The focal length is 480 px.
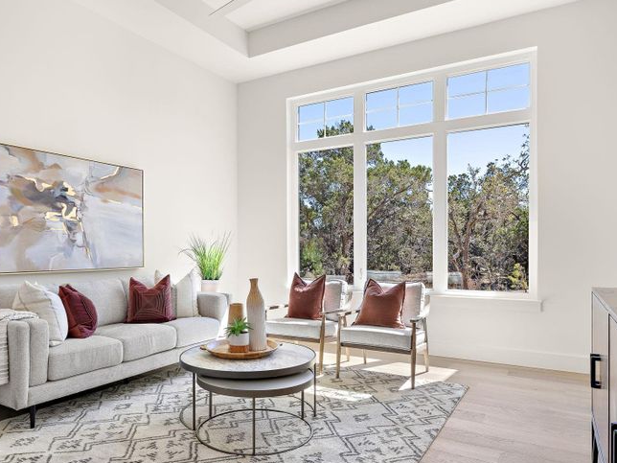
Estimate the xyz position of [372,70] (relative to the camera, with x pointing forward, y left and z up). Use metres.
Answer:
(5.78, -0.73, 1.88)

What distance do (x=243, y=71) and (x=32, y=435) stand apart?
16.0ft

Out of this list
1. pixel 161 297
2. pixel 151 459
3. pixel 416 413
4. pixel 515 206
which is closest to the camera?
pixel 151 459

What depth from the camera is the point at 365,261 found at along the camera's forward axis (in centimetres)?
588

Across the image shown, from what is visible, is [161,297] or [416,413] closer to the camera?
[416,413]

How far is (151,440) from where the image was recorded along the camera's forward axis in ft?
9.31

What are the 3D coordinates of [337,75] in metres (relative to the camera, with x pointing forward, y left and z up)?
(6.00, -0.34, 1.91)

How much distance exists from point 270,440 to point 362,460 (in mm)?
579

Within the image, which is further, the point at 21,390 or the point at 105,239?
the point at 105,239

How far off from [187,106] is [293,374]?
156 inches

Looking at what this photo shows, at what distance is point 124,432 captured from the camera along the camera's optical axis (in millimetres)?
2939

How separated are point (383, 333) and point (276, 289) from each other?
2.36m

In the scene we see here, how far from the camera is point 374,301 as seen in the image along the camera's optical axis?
4.65 metres

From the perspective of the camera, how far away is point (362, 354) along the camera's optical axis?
5334 mm

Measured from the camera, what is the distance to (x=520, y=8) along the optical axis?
4.90m

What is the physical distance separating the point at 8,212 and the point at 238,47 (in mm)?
3182

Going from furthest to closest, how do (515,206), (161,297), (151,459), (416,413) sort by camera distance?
1. (515,206)
2. (161,297)
3. (416,413)
4. (151,459)

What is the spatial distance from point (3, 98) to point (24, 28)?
0.67m

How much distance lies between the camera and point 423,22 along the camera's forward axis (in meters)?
5.08

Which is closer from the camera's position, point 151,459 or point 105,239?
point 151,459

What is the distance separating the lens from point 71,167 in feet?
14.0

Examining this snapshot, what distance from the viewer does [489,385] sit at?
4.19m

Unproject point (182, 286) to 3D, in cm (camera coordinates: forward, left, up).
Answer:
(473, 128, -55)
